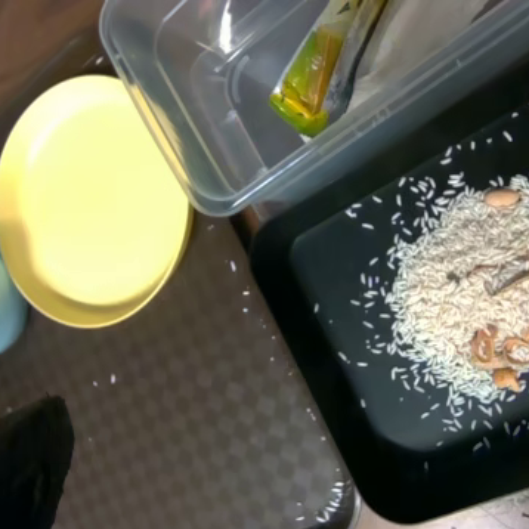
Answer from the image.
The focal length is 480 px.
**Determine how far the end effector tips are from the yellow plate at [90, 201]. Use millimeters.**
The Euclidean distance from the gripper fingertips to the yellow plate at [90, 201] is 333 millimeters.

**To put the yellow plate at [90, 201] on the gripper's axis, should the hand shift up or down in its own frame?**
In the end effector's frame, the vertical direction toward the yellow plate at [90, 201] is down.

